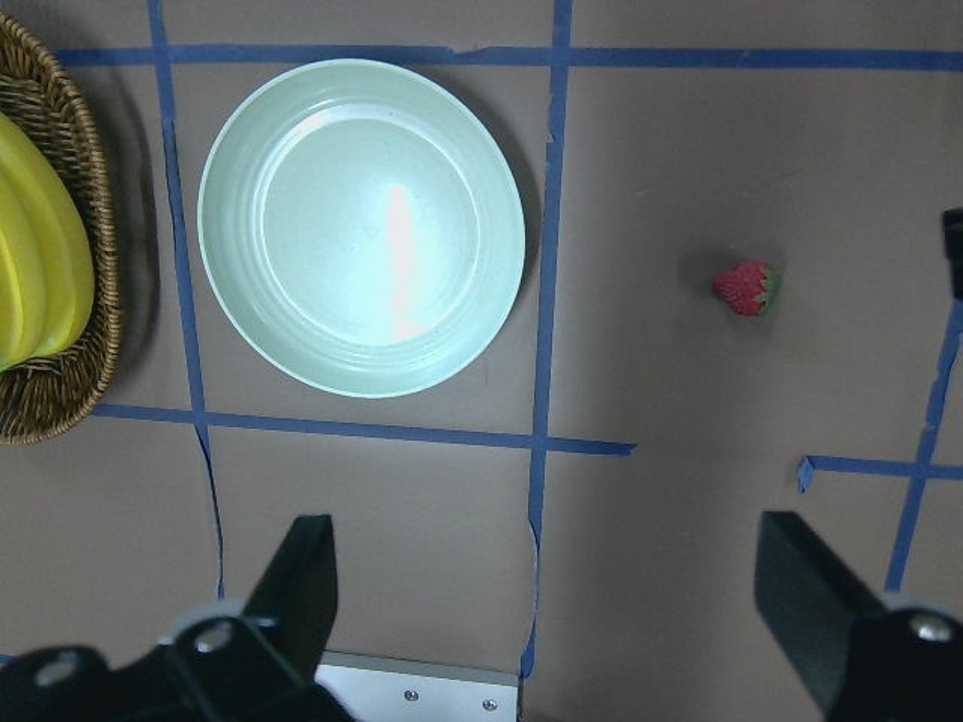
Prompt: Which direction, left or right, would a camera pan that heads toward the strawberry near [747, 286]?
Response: right

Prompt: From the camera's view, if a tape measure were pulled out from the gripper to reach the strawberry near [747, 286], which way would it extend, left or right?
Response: right

